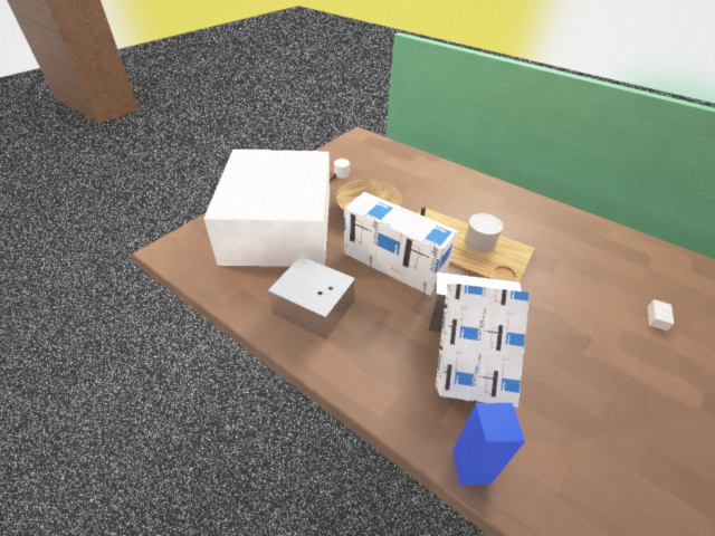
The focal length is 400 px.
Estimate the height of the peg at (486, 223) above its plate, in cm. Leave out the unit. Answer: 4.1
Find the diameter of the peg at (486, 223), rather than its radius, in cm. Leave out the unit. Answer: 5.3
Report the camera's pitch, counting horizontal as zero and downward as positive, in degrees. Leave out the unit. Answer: 45
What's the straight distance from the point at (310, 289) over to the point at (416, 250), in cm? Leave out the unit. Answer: 15.8
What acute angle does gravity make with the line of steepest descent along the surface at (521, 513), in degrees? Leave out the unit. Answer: 90
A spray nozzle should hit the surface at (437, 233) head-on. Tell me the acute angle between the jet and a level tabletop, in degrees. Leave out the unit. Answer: 90
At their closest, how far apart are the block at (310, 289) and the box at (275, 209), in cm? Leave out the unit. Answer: 2.7
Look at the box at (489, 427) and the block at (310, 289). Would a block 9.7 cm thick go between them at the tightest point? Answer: yes
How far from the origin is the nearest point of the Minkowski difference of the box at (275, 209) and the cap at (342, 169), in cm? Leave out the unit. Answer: 6.6
